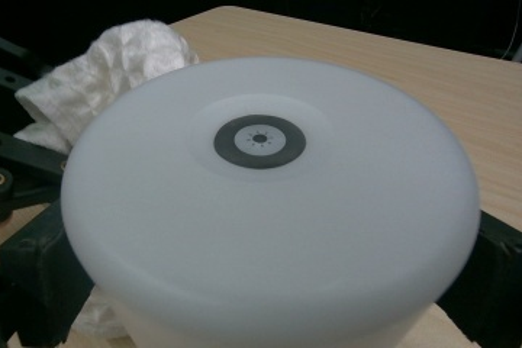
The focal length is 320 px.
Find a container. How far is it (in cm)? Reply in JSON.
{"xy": [267, 218], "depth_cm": 5.0}
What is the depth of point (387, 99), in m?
0.07
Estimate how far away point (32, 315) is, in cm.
6.3
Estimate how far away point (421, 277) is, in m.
0.04
